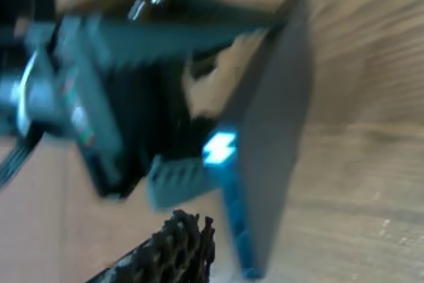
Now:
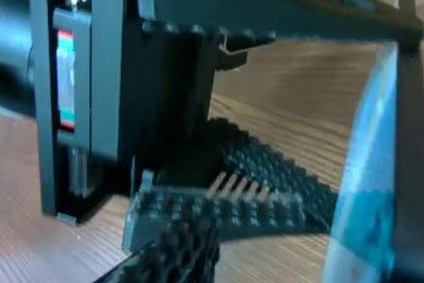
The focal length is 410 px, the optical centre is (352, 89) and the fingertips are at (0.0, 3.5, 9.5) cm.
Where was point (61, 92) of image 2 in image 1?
[75, 122]
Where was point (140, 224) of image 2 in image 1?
[154, 186]
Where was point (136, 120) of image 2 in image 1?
[132, 128]
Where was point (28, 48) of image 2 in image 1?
[52, 99]
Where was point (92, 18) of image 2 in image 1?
[78, 70]
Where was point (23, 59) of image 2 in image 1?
[51, 107]
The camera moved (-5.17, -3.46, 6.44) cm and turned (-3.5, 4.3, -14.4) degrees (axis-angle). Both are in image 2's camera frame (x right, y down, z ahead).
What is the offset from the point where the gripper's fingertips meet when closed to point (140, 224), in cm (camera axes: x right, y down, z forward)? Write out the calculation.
Same point in image 1: (154, 186)
Lens distortion: small
Without the rotation = (154, 186) rotated by (3.5, -4.3, 14.4) degrees = (101, 106)
Parallax in y = 106 − 224 = -118 px
Pixels from centre = 106 − 89 = 17 px
Depth = (focal length × move down − pixels from centre × move ahead) / parallax = (410 × (-3.46) − 17 × 6.44) / (-118) = (-1418.6 − 109.48) / (-118) = -1528.08 / (-118) = 12.9 cm
Right of the camera = (x − centre x) × depth / focal length = (140 − 352) × 12.9 / 410 = -6.7 cm
Down from the camera = (y − centre y) × depth / focal length = (224 − 89) × 12.9 / 410 = 4.2 cm
From the fingertips = (right, down, depth) − fingertips = (-6.7, 4.2, 12.9) − (0.0, 3.5, 9.5) = (-6.7, 0.7, 3.4) cm
Between the fingers? no
